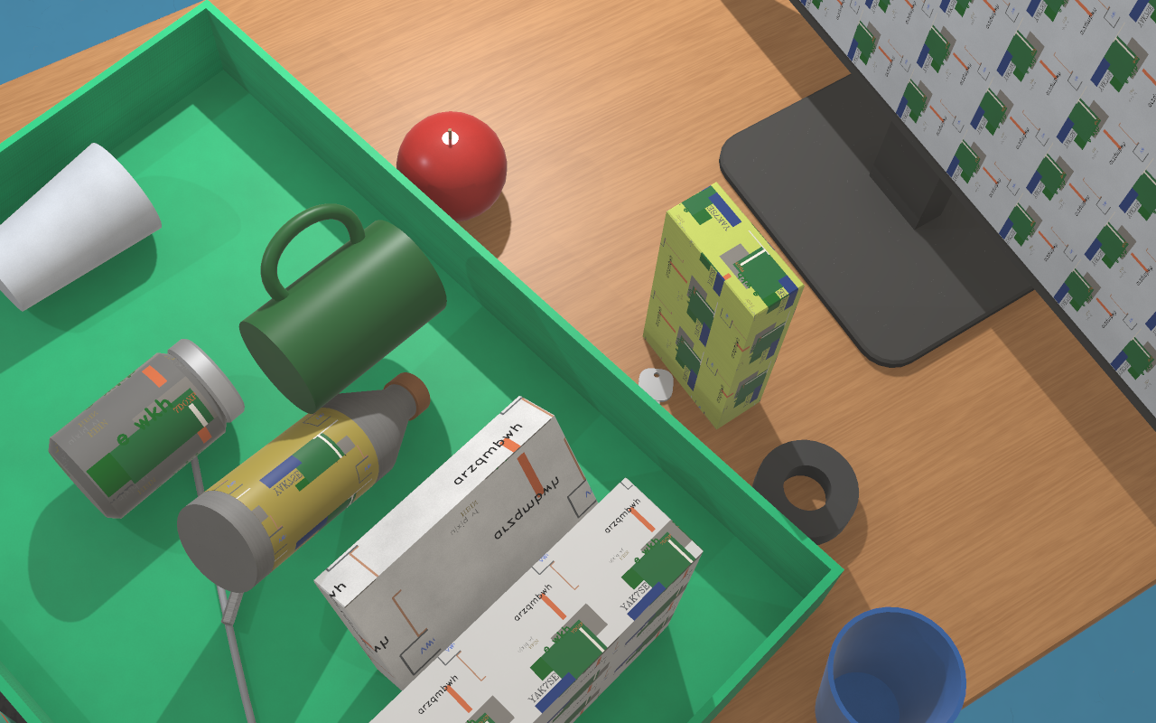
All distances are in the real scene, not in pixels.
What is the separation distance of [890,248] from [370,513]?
419mm

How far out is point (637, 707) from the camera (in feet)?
3.009

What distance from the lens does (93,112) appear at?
1.032 m

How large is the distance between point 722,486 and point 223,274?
386mm

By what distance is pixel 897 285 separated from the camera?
1049 mm

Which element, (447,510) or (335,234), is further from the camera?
(335,234)

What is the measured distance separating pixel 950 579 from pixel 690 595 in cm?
17.4

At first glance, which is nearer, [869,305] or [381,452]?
[381,452]

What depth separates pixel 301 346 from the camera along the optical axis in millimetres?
880

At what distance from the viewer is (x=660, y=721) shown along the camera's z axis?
914 millimetres

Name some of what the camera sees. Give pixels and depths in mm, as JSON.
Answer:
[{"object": "box", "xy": [719, 305], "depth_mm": 887}]

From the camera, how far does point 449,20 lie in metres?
1.146

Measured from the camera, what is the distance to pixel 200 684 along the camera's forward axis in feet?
2.988

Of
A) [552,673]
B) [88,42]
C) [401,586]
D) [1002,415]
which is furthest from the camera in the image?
[88,42]

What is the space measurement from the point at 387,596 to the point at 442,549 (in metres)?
0.043

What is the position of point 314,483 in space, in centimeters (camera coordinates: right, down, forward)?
(-15.8, 7.3, 87.6)

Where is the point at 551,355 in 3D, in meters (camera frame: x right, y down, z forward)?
(-0.018, -0.004, 0.999)

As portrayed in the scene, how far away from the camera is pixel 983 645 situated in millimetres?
947
